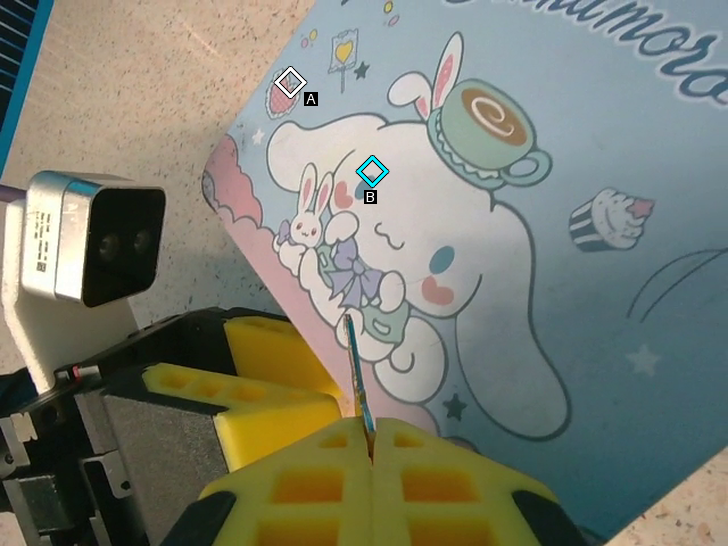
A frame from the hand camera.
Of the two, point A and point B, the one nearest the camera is point B.
